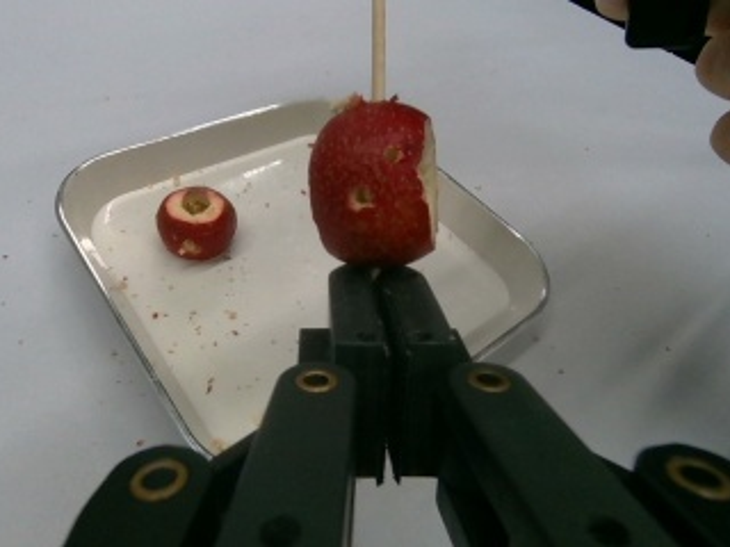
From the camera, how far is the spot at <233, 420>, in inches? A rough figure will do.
about 6 in
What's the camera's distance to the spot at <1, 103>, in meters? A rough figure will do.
about 0.22 m
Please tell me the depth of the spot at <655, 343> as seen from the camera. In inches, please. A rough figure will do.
about 8 in
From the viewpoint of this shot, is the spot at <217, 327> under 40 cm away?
yep
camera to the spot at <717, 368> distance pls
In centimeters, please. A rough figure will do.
about 21 cm
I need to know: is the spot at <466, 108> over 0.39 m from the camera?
nope
